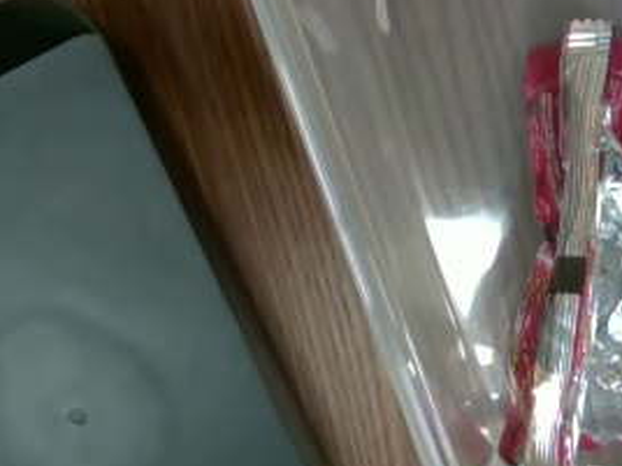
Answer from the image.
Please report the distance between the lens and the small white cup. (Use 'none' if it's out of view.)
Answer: none
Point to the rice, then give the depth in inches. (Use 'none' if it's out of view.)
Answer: none
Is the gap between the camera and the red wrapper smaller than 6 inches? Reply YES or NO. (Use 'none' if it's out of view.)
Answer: NO
